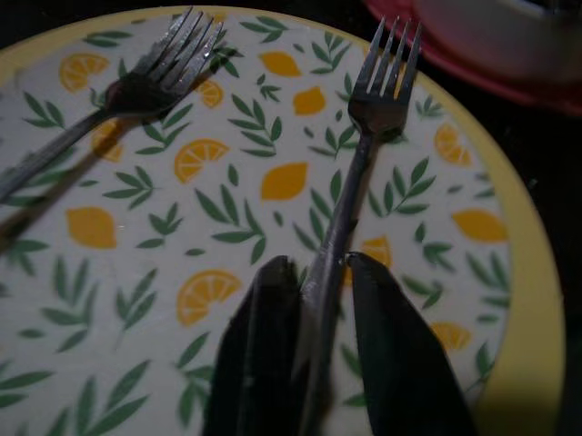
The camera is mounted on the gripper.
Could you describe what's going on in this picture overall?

A dark gripper reaches over a plate with a yellow rim, decorated with orange and yellow citrus fruit and green leaves. Two metal forks lie on the plate, one of them running up between the gripper's fingers. The surroundings are dark, with part of a pale, rounded item and something red at the top right.

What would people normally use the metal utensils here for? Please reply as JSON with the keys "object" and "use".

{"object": "fork", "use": "picking up and eating food"}

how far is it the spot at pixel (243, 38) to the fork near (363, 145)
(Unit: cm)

Close to 7.2 centimetres.

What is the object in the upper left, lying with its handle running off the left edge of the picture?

A metal fork

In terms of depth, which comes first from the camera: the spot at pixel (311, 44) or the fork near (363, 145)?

Looks like the fork near (363, 145).

